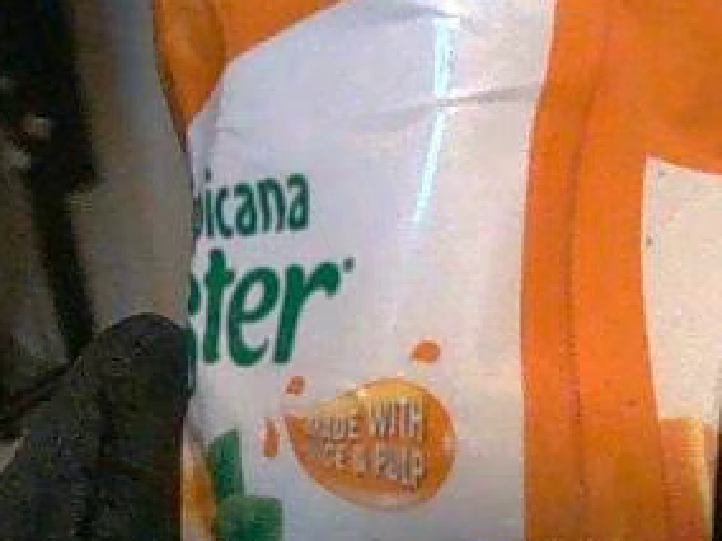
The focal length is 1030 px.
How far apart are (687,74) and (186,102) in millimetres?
34

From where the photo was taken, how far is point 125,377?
7.7 centimetres

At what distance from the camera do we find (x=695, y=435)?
6.4 centimetres

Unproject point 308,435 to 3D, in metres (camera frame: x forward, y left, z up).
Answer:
(0.064, 0.003, -0.010)

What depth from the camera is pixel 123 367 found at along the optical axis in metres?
0.078

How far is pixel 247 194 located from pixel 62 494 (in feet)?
0.075

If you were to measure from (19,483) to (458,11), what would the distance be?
4.2cm

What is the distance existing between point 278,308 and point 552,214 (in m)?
0.018

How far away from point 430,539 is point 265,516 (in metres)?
0.011

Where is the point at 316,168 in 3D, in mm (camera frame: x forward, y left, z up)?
(67, 3, 7)

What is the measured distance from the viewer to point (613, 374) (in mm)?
63

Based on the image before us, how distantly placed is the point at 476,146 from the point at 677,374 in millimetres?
19

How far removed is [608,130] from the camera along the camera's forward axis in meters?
0.065

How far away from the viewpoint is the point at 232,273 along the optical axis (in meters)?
0.068

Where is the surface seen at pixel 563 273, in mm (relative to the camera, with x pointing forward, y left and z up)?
(63, -12, 0)

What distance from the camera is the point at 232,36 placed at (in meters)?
0.071

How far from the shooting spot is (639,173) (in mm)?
65

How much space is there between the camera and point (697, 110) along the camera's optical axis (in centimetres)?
6.7
